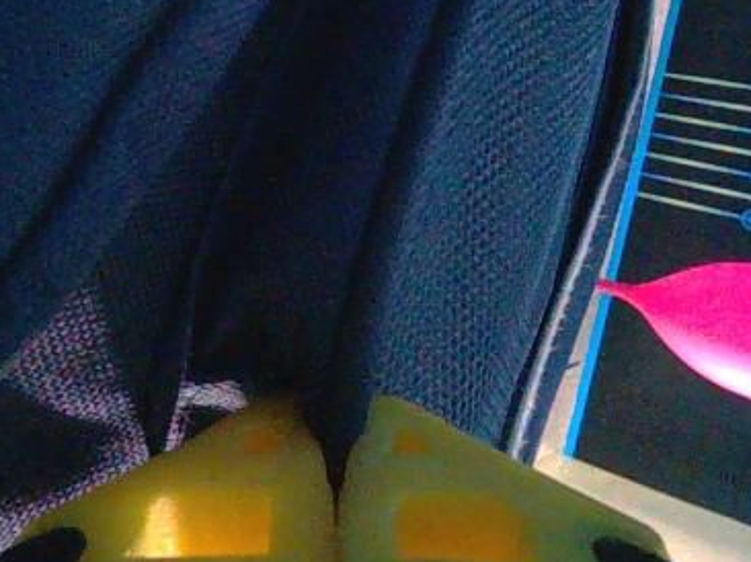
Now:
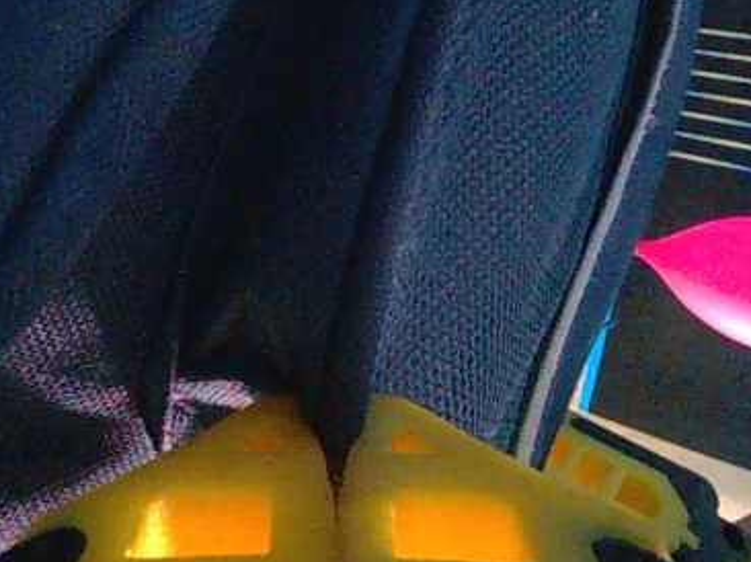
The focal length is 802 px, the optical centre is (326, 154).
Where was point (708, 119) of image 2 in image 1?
[694, 166]
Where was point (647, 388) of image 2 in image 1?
[632, 434]
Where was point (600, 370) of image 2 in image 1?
[585, 414]
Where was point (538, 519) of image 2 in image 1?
on the gripper
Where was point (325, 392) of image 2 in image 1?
on the gripper
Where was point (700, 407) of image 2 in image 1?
[686, 453]
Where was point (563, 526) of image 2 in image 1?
on the gripper
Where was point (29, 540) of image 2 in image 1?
on the gripper
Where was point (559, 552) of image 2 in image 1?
on the gripper
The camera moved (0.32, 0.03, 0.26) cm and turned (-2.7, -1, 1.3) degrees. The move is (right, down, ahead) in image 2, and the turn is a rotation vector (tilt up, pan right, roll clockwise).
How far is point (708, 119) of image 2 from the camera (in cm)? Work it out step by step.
Match in image 1: (694, 166)
Lens distortion: small
With the camera's turn undone = (694, 166) rotated by (2.7, 1, -1.3) degrees = (711, 120)
Disparity in x = 711 − 708 = 3 px, too small to triangulate
Depth ≈ 69.9 cm
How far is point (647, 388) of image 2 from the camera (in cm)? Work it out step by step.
Match in image 1: (632, 434)
Lens distortion: small
With the camera's turn undone = (632, 434) rotated by (2.7, 1, -1.3) degrees = (649, 387)
Disparity in x = 649 − 647 = 2 px, too small to triangulate
Depth ≈ 73.0 cm
